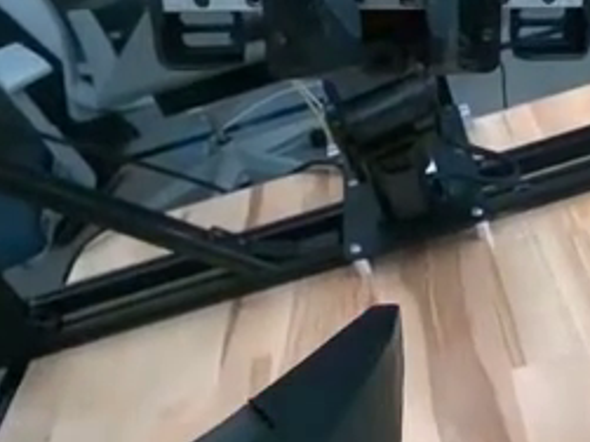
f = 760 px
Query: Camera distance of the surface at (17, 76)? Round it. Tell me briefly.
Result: About 1.71 meters.
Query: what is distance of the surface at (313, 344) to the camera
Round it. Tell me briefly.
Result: Depth: 0.60 meters.
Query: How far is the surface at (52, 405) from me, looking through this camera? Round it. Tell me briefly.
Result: About 0.67 meters.
